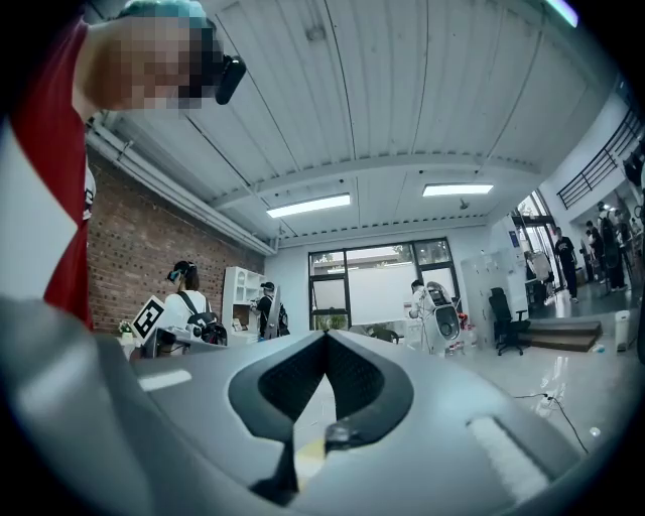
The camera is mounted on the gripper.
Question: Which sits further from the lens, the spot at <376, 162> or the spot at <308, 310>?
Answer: The more distant is the spot at <308, 310>.

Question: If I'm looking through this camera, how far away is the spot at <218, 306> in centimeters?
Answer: 229 cm or so.

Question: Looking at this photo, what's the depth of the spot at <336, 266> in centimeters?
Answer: That's 364 cm.

